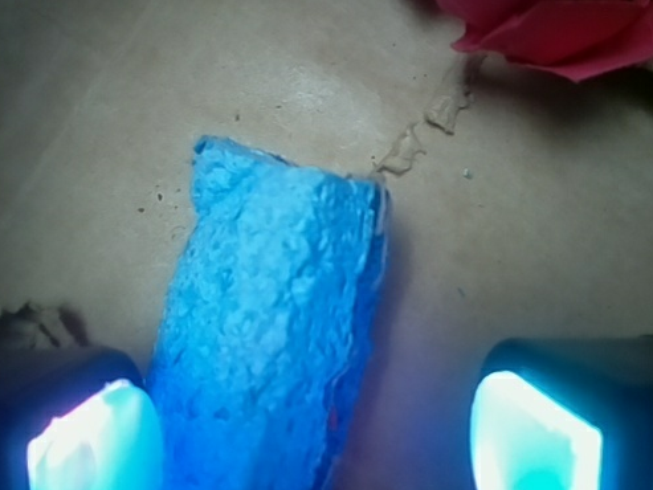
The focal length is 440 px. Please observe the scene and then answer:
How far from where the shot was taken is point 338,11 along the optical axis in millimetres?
89

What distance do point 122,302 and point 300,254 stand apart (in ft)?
0.13

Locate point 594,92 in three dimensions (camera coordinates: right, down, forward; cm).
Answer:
(5.4, -3.0, 8.6)

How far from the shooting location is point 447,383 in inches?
3.12

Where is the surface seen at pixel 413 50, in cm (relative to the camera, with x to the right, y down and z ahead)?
(1.8, -4.0, 8.8)

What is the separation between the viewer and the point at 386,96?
0.09m

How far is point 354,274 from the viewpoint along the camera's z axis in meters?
0.07

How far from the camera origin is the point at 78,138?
0.281 feet

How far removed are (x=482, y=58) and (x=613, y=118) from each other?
28 mm

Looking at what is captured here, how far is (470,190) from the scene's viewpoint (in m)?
0.08

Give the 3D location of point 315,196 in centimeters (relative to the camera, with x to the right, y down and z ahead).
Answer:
(-0.2, -0.7, 6.6)

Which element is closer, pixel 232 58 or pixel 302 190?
pixel 302 190

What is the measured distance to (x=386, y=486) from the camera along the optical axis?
0.252ft

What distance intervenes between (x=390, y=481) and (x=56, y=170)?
88mm

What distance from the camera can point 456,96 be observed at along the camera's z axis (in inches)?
3.37

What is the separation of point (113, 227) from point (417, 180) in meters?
0.06

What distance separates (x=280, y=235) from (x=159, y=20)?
0.197ft

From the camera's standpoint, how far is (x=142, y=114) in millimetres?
87

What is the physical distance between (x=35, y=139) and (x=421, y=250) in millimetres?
82
